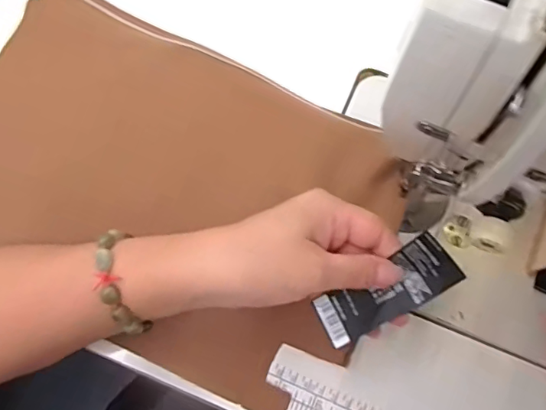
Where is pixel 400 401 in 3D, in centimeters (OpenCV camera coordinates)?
(8.6, 13.3, 35.0)

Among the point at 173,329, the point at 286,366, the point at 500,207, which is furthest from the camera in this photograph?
the point at 173,329

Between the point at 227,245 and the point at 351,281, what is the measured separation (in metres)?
0.076

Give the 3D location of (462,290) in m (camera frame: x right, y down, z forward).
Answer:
(0.137, 0.062, 0.375)

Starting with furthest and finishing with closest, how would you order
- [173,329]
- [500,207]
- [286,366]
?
[173,329] → [286,366] → [500,207]

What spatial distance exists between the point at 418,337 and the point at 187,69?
0.272 m

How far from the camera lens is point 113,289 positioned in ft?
0.970

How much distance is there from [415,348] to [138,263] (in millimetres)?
199

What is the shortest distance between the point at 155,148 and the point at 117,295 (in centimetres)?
14.4

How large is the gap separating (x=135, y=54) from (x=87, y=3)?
2.71 inches

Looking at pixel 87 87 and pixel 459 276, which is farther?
pixel 87 87

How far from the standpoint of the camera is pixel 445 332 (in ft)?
1.182

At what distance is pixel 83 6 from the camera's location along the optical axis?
0.448 meters

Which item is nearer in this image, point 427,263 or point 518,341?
point 427,263

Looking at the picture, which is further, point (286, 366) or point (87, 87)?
point (87, 87)

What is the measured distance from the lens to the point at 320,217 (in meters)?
0.306

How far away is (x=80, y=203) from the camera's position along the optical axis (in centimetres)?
39.0

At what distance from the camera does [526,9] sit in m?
0.191

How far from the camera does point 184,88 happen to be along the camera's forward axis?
41.8 centimetres

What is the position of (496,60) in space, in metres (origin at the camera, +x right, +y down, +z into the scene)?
(0.087, -0.056, 0.201)

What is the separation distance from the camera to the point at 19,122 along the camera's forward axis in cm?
41.4

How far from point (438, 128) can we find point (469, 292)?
175mm

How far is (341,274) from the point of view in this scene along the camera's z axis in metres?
0.302
